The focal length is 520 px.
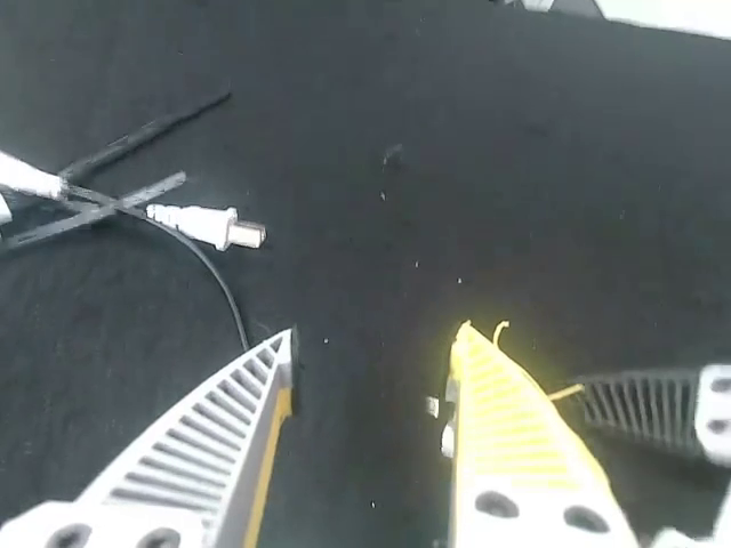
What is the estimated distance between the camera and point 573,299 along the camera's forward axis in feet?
0.874

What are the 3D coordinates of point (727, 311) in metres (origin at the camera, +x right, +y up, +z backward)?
(0.200, -0.024, -0.279)

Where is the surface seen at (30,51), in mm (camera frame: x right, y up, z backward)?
(-193, 128, -312)

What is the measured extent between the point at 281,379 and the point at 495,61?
0.336 meters

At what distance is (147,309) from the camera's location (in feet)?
0.743

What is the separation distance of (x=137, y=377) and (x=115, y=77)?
0.193 meters

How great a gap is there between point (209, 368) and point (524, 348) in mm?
143

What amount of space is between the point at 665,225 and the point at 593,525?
0.934 ft

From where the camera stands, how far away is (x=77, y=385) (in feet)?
0.669

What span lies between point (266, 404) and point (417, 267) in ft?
0.564

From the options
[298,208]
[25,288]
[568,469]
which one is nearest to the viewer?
[568,469]

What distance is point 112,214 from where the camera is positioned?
24.1 centimetres

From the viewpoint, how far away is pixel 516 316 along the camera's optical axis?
25.5 centimetres

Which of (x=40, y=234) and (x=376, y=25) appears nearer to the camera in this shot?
(x=40, y=234)

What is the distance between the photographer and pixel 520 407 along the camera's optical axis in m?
0.092

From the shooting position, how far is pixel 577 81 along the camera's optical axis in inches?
14.83

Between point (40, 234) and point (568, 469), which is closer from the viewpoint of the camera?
point (568, 469)

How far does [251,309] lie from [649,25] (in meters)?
0.428

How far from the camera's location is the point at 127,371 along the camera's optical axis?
210mm

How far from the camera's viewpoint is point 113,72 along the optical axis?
0.311 meters

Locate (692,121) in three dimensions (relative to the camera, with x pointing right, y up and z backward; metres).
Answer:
(0.241, 0.102, -0.370)

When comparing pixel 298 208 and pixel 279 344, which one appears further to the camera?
pixel 298 208

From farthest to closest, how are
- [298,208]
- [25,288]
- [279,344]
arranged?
1. [298,208]
2. [25,288]
3. [279,344]
